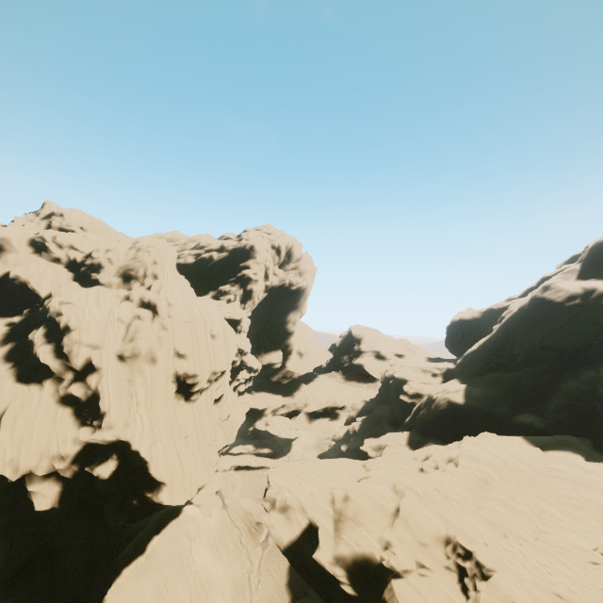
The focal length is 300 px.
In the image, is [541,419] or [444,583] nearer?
[444,583]

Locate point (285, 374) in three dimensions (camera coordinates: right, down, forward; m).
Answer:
(-4.00, 18.80, 77.62)

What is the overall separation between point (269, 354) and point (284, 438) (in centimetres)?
1842

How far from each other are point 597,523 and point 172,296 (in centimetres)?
4718

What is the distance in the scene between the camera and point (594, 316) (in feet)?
123

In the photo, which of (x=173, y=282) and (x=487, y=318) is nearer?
(x=173, y=282)

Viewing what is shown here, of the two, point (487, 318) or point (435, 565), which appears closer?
point (435, 565)

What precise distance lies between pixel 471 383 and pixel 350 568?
34.8 m

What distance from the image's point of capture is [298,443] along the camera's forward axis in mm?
66188

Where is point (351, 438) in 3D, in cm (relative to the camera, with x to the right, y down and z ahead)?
(971, 2640, 5806)

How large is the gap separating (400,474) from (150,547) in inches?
1328

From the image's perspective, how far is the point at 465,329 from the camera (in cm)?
7200

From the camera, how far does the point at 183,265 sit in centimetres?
5678

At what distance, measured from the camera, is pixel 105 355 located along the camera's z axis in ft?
110

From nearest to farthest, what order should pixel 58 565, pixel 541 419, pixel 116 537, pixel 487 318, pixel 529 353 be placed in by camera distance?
pixel 58 565
pixel 116 537
pixel 541 419
pixel 529 353
pixel 487 318

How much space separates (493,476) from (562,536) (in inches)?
220

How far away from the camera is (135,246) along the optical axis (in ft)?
160

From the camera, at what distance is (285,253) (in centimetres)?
6800

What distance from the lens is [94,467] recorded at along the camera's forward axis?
26328 millimetres

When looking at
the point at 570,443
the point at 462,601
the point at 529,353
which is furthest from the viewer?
the point at 529,353

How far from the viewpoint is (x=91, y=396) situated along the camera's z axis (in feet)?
101

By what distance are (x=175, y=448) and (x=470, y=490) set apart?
27663mm

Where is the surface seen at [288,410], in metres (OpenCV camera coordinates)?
(-3.12, 26.73, 74.06)
